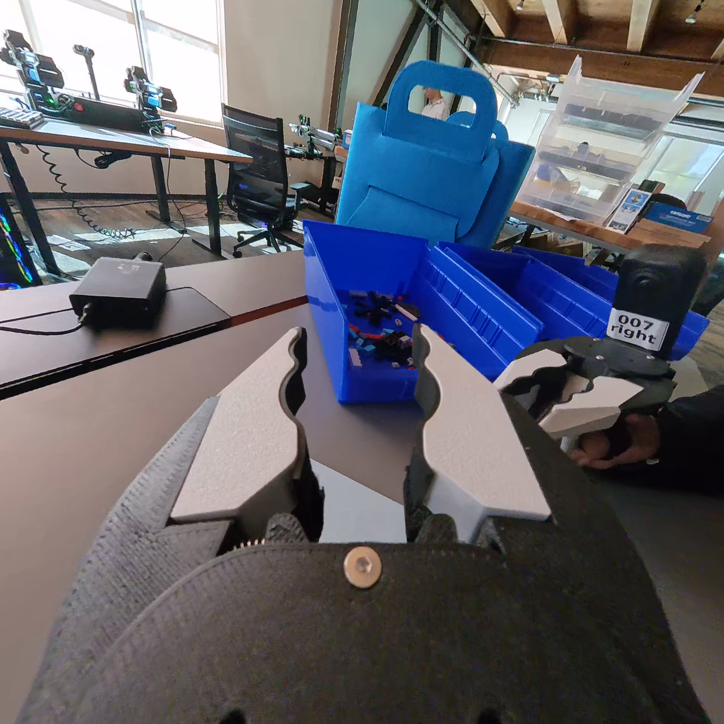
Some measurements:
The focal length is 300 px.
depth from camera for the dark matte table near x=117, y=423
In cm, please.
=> 24.0cm.
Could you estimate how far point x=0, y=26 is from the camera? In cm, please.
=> 213.7cm.
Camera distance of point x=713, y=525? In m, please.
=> 0.295m.
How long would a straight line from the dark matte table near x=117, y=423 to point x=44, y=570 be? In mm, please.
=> 103mm.
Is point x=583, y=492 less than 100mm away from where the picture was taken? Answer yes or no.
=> Yes.
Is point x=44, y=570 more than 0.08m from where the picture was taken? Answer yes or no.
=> Yes.
